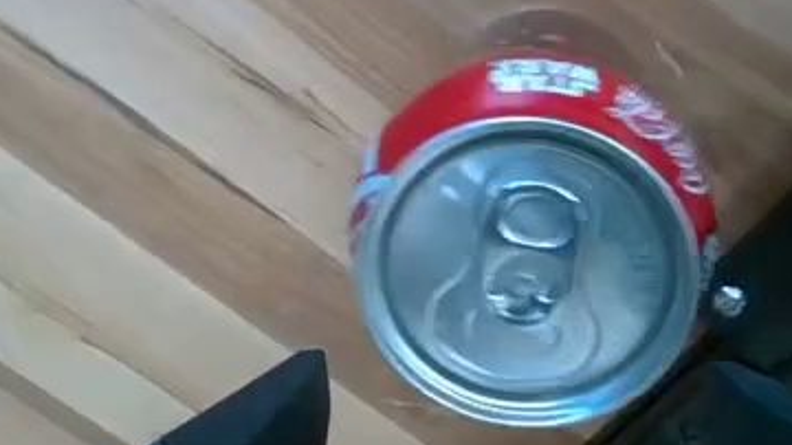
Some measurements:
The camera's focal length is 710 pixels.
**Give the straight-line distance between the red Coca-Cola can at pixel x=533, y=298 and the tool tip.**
1.4 cm.

